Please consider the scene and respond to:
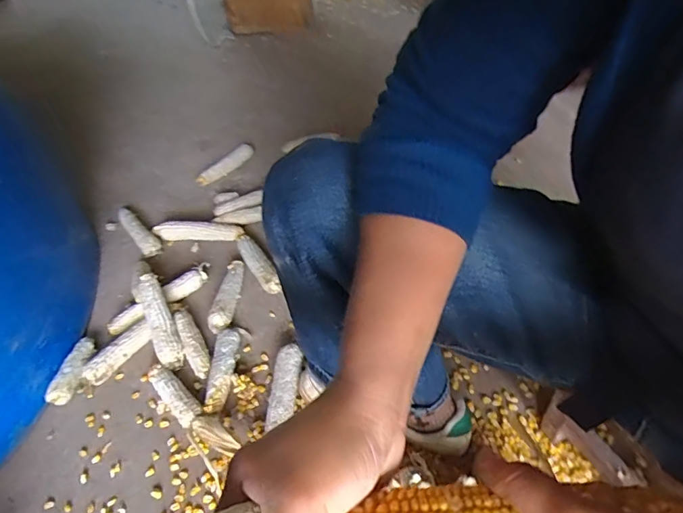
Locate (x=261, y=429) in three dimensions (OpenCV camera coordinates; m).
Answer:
(-0.117, 0.253, 0.674)

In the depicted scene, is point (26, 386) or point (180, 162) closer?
point (26, 386)

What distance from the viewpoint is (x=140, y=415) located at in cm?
71.1

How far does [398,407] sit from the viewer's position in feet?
0.78

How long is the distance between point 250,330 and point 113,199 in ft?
1.82

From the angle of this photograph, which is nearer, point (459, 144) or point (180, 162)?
point (459, 144)

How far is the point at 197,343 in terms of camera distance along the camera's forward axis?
757 mm

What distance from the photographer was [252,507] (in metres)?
0.21

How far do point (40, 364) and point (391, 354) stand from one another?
0.69 m

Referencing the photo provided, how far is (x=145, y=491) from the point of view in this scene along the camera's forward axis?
633 millimetres

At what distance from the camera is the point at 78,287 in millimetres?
860

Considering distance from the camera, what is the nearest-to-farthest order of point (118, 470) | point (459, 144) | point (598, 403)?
point (459, 144)
point (598, 403)
point (118, 470)

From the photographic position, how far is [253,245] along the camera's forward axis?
915 mm

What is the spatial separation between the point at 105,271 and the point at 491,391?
75.9 centimetres

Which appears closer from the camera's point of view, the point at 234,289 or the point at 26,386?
the point at 26,386

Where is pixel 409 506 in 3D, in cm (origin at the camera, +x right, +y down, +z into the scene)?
(3.2, 11.9, 21.9)

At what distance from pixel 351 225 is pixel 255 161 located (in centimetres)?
88.3

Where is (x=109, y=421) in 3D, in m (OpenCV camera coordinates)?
(-0.355, 0.253, 0.704)

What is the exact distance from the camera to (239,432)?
674 mm

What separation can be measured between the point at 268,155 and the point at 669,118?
3.621 feet

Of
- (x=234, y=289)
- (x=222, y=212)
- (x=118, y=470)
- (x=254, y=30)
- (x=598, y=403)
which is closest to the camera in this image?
(x=598, y=403)

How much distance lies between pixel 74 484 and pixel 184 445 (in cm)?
15.4

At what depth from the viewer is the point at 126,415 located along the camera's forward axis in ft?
2.34
